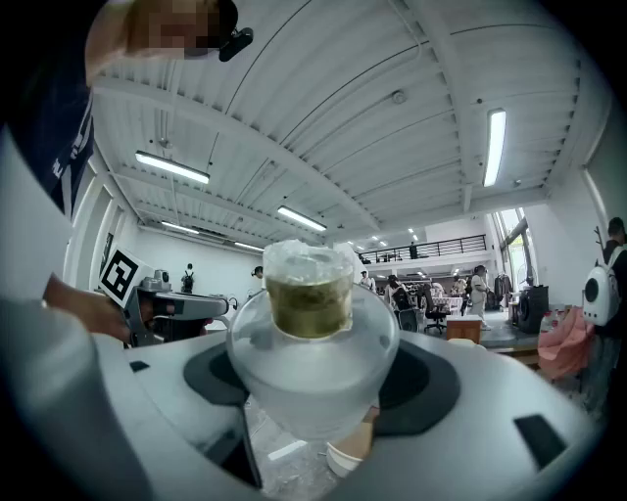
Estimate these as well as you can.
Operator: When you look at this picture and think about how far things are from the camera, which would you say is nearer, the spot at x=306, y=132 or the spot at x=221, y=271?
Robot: spot at x=306, y=132
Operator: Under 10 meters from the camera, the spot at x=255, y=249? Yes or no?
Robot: yes
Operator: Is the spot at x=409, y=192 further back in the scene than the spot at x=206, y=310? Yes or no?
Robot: yes
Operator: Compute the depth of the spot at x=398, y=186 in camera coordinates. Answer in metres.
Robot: 2.17
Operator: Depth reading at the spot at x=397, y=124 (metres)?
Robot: 1.18
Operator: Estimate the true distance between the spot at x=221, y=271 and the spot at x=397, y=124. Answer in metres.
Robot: 6.34
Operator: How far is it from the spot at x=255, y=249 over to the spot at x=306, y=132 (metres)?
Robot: 4.66
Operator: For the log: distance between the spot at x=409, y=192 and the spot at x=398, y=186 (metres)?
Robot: 0.31
